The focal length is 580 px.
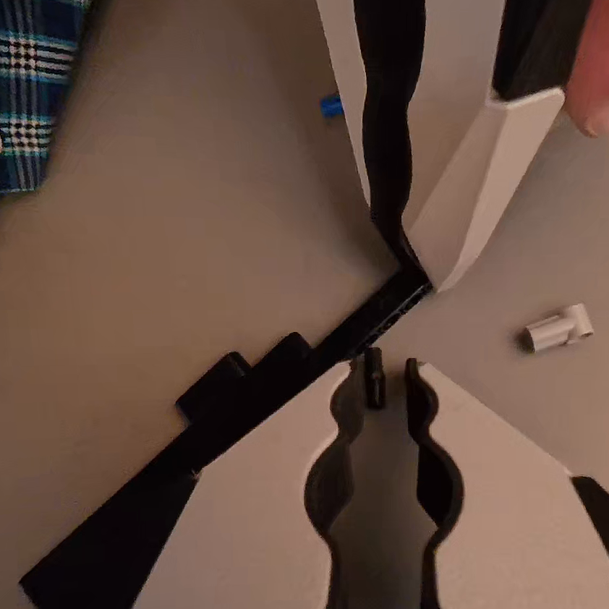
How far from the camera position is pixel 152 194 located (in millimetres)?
194

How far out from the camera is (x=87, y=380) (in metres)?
0.181

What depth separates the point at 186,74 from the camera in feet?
0.669

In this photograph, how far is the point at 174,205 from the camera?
0.191 m

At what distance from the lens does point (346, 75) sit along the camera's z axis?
0.448ft

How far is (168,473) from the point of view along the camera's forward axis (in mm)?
162

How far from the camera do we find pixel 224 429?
0.161m

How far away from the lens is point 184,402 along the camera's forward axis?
16.7 cm
